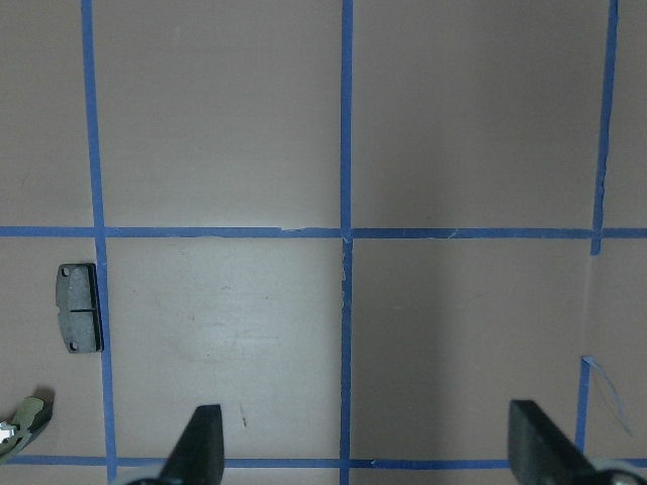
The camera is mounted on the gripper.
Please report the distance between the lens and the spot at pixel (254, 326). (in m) 0.465m
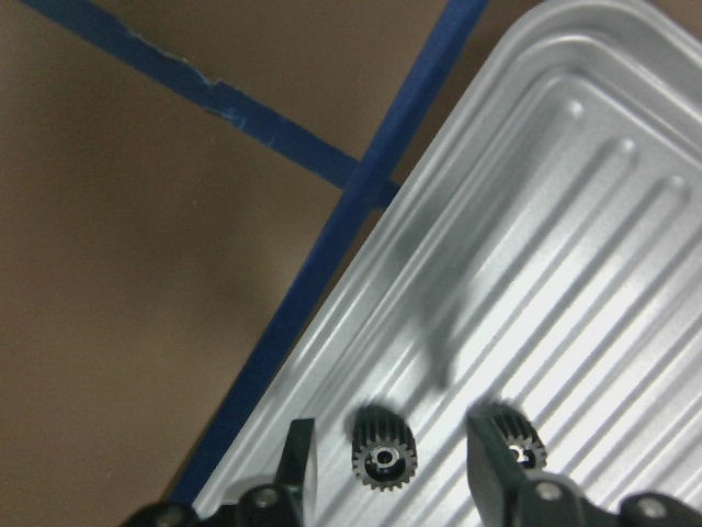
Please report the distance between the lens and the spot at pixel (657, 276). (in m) 0.160m
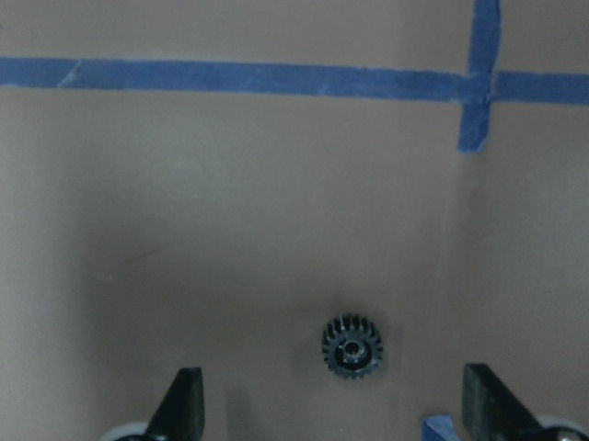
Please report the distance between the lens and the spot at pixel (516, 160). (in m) 0.148m
